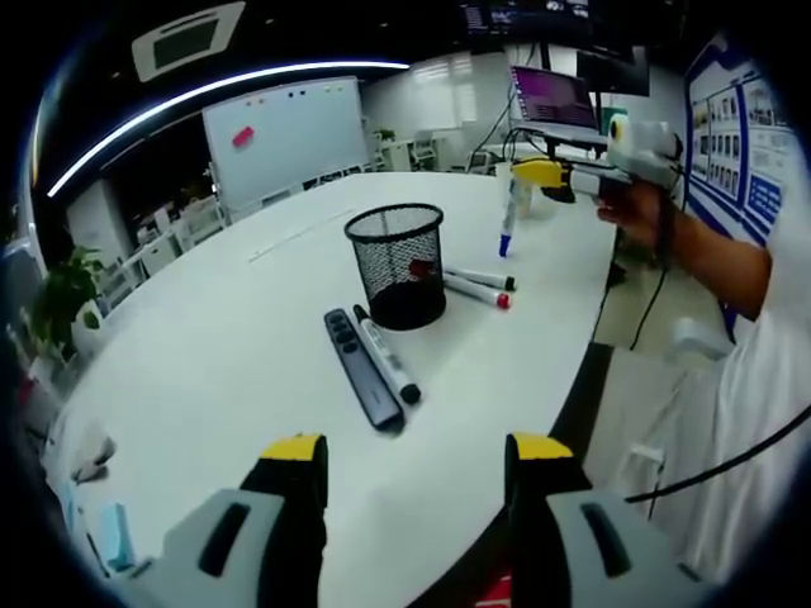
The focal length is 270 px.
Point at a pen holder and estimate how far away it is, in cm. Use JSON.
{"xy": [395, 237], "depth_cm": 19.6}
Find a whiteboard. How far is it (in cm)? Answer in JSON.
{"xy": [306, 123], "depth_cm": 108.5}
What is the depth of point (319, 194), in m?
0.92
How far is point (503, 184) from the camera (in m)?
0.42
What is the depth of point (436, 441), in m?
0.17
